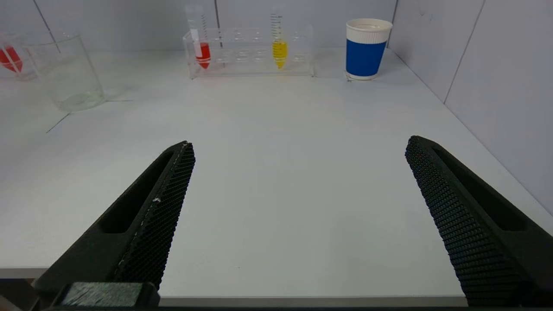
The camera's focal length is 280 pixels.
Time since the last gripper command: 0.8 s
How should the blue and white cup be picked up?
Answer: Grip it gently around its sides and keep it upright so it isn't crushed or spilled.
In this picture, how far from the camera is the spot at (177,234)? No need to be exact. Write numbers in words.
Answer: Two hundred fifty-eight millimetres
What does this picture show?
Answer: A gripper's two black fingers reach over a white table with a clear rack holding tubes of red and yellow contents, a clear beaker, and a blue and white cup at the back.
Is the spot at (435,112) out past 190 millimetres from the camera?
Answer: Yes
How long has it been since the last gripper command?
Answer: 0.8 s
